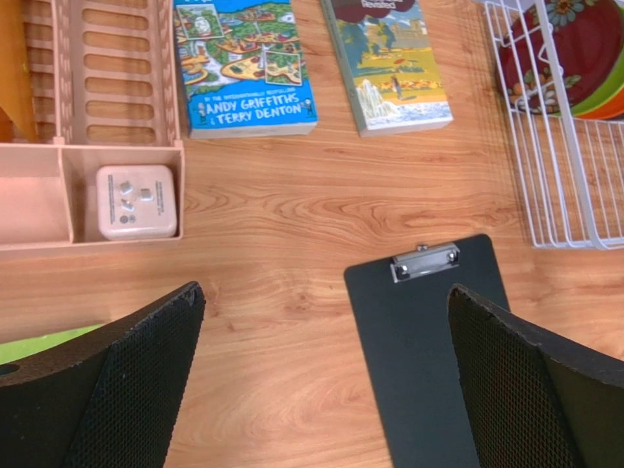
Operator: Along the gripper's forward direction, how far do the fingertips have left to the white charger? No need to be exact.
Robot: 16 cm
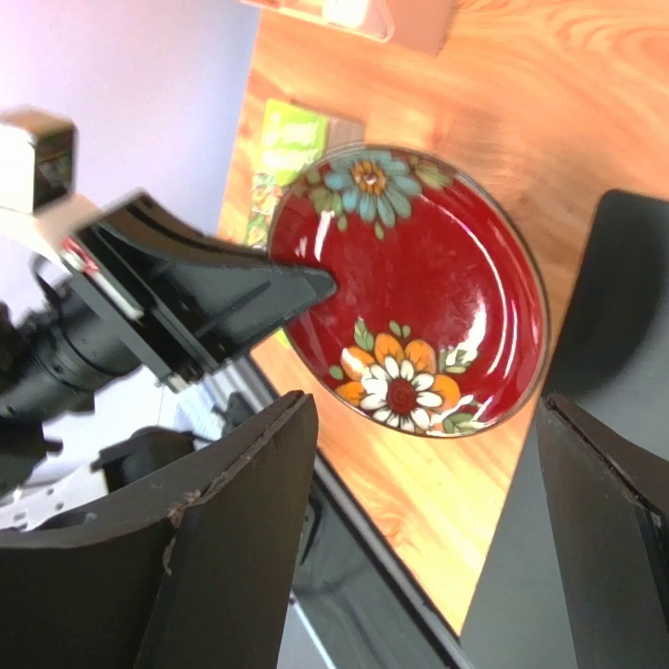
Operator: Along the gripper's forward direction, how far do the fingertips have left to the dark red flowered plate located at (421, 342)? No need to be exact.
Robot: 11 cm
